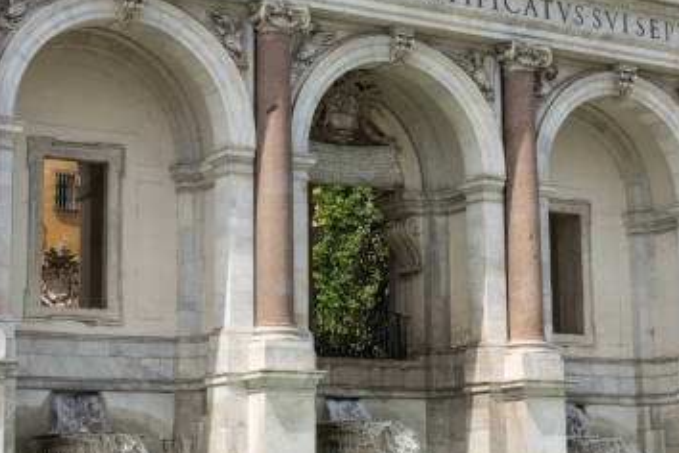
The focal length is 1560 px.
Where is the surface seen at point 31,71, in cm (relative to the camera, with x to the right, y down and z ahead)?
(-487, -244, 2485)

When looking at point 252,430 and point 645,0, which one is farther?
point 645,0

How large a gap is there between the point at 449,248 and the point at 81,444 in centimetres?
817

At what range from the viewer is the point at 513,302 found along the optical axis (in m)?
26.4

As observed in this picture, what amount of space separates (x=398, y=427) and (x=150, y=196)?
5598 millimetres

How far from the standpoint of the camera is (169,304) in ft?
83.3

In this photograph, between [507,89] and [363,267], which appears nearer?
[507,89]

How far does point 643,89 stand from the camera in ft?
94.4

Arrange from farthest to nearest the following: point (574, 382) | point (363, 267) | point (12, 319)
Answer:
1. point (363, 267)
2. point (574, 382)
3. point (12, 319)

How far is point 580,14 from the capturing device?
27852 mm

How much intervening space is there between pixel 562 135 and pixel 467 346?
544 centimetres

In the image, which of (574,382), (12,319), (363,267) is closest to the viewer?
(12,319)

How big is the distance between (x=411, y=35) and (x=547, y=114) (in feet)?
10.3

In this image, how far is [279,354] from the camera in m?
23.5

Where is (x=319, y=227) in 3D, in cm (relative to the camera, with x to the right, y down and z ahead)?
(-59, 3, 4552)

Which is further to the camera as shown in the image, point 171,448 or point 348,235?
point 348,235

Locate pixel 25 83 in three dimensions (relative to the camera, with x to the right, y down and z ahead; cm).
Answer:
(-494, -225, 2478)

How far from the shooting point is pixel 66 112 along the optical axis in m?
25.2

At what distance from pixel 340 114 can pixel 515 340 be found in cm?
539

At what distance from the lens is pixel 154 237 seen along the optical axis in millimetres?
25525

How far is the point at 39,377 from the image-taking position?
948 inches

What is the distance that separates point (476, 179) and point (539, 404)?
404 centimetres

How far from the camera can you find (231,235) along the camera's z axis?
24197mm
